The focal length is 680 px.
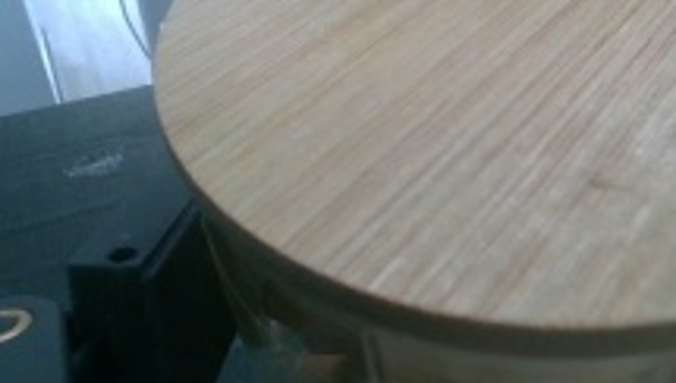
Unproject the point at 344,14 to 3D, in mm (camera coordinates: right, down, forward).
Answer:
(1, -17, 63)

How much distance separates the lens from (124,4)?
2490mm

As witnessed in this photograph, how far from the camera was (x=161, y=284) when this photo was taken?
70 mm

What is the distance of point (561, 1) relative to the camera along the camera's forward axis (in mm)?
63

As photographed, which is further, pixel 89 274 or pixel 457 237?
pixel 89 274

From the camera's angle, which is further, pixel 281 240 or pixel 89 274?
pixel 89 274

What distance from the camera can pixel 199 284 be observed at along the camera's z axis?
0.256 feet

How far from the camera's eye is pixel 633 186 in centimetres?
4.8

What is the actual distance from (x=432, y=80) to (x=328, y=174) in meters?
0.013

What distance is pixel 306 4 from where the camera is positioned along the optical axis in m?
0.065

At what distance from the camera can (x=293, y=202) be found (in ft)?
0.160

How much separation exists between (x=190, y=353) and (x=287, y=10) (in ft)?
0.127

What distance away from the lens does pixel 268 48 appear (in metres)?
0.060

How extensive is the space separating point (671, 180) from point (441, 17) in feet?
0.084

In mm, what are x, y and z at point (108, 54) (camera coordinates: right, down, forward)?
(-712, -432, 2203)

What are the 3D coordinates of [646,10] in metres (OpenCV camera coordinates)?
(0.030, -0.017, 0.062)

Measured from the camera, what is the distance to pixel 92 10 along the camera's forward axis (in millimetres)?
2505

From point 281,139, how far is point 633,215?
26 millimetres
